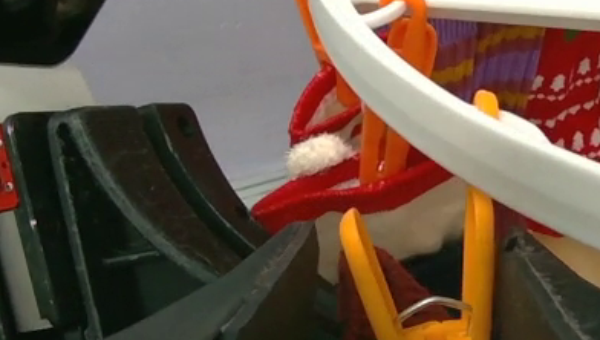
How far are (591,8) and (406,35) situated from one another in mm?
45

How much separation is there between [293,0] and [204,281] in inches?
19.47

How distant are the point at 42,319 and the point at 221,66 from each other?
1.670 ft

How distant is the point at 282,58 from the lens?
0.663 metres

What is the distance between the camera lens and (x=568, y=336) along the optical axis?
8.0cm

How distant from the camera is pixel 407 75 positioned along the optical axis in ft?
0.486

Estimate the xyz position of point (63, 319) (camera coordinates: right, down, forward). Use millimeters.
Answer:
(-52, 34, 161)

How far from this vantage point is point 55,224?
0.165m

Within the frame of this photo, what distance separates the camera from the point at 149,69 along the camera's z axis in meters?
0.643

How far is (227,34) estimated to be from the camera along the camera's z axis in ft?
2.073

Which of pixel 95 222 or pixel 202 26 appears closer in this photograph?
pixel 95 222

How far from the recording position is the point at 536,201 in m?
0.125

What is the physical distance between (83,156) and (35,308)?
0.119ft

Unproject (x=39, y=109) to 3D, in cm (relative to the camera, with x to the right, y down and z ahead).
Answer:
(-6.9, -1.6, 19.1)

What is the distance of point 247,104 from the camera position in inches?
27.40

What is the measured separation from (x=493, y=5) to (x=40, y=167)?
4.41 inches

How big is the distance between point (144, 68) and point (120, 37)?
38mm

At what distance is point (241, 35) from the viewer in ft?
2.082

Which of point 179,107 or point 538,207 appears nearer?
point 538,207

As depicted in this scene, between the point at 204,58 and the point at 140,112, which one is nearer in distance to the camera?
the point at 140,112

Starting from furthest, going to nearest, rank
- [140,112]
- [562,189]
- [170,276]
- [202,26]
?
[202,26]
[140,112]
[170,276]
[562,189]

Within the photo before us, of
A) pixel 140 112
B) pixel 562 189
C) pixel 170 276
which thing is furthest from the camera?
pixel 140 112

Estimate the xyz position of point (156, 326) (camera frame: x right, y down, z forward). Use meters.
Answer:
(-0.018, 0.021, 0.092)
